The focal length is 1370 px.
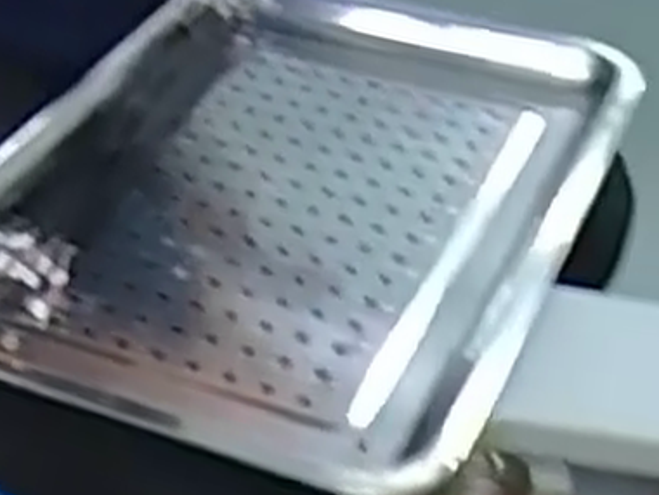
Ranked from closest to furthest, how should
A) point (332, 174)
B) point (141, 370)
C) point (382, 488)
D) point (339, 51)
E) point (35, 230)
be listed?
point (382, 488)
point (141, 370)
point (35, 230)
point (332, 174)
point (339, 51)

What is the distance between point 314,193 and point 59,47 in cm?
18.1

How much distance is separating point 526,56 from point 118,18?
0.794ft

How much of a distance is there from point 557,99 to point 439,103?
6.8cm

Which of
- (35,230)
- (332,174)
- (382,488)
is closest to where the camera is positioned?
(382,488)

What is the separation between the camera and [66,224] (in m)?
0.682

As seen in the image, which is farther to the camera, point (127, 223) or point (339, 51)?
point (339, 51)

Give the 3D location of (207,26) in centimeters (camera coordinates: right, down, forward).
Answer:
(-7.6, -13.8, 85.1)

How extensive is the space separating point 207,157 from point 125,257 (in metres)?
0.096

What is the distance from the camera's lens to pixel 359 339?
2.067 feet

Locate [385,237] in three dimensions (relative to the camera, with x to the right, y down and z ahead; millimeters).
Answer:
(28, -5, 696)

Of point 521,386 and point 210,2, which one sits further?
point 210,2

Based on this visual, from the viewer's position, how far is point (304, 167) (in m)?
0.741

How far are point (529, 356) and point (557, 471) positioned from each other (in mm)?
75

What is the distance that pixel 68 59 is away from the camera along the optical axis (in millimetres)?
782

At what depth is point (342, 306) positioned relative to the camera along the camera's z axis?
64.8 cm

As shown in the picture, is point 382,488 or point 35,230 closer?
point 382,488

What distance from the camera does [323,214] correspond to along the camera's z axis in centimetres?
70.8

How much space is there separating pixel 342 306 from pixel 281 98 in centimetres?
19.4

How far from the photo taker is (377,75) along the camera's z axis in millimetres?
817

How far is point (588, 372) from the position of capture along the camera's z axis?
2.313 ft

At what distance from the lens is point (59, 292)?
64.3 cm

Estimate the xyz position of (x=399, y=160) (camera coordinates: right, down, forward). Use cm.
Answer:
(3.8, -4.7, 74.8)
